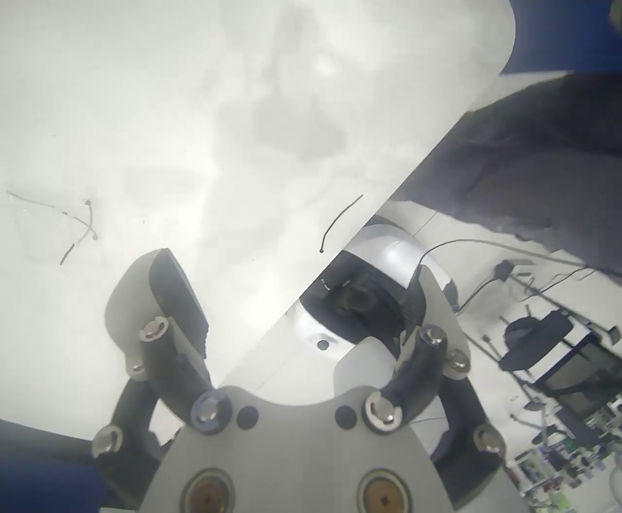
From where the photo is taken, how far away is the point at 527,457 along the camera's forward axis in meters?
3.341

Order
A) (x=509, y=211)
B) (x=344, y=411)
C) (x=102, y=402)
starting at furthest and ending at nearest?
(x=509, y=211)
(x=102, y=402)
(x=344, y=411)

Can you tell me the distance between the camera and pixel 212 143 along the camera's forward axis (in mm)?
238

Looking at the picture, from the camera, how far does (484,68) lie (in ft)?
0.814

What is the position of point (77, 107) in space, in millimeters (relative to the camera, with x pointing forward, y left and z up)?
(197, 209, 139)

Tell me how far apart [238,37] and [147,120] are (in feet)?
0.378

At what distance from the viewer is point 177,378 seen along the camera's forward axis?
6.8 cm

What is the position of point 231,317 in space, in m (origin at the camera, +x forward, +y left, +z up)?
(0.359, 0.110, -0.095)

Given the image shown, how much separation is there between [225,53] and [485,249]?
1677mm

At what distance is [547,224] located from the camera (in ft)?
1.347

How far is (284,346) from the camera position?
4.468ft

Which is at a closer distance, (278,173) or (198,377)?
(198,377)

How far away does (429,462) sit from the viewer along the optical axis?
0.052 meters

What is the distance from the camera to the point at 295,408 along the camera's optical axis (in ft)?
0.201

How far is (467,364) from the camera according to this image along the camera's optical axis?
79mm

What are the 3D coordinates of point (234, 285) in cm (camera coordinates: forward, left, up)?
(33.1, 9.6, -4.1)

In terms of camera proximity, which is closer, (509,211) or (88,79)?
(88,79)

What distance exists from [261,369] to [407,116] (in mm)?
1494

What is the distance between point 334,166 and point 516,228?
463 millimetres

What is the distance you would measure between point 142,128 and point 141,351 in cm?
23.8

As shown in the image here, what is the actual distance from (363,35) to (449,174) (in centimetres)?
48.1

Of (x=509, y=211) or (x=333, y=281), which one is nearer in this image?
(x=509, y=211)

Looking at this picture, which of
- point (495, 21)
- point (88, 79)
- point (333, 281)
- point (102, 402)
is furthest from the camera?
point (333, 281)
